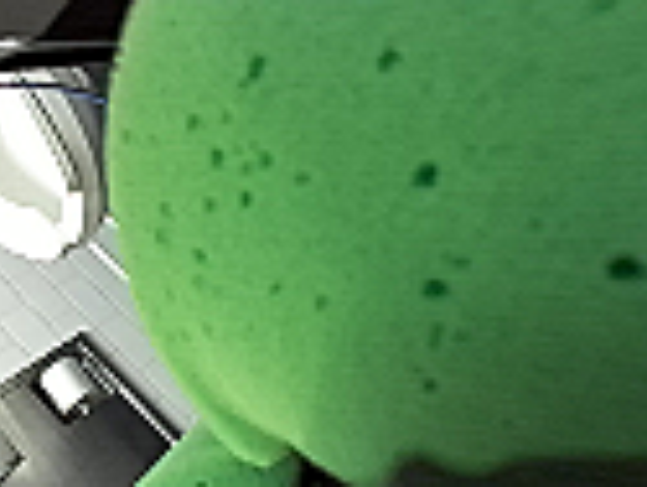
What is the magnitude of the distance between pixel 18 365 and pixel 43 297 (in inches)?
6.99

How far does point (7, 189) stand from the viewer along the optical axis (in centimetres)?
74.4

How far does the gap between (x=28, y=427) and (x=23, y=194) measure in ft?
1.67

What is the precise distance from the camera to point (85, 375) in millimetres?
966

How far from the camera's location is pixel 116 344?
1.05 meters

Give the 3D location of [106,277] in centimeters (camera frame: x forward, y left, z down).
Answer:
(114.3, 57.8, 9.0)

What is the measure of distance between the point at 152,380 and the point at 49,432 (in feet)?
0.78

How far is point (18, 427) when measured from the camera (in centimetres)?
88.3

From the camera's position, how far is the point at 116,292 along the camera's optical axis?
1127mm

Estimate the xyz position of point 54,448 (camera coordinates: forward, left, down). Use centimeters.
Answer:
(88.8, 56.7, 43.3)

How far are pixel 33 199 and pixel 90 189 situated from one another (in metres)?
0.19

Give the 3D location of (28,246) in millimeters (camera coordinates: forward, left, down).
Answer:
(731, 512, 4)

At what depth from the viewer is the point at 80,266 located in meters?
1.13

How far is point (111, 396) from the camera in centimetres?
98.2

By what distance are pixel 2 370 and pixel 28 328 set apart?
10.9 centimetres

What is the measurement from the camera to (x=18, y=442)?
868 mm

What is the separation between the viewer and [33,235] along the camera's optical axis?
0.73m
